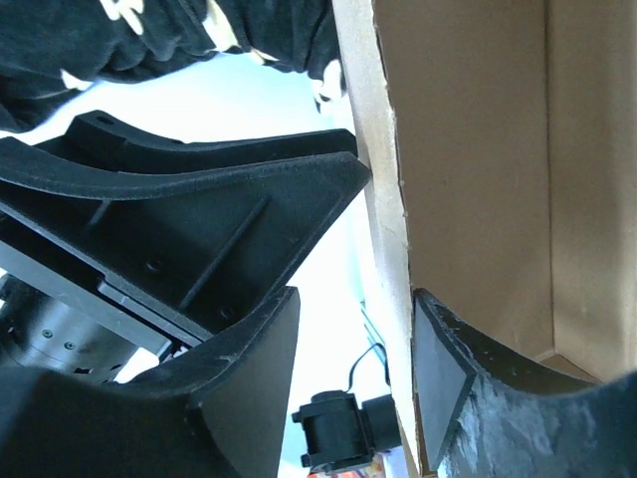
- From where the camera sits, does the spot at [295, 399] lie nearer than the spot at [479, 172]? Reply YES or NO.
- NO
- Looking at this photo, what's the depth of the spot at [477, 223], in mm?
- 175mm
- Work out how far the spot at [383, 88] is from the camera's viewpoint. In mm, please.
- 133mm
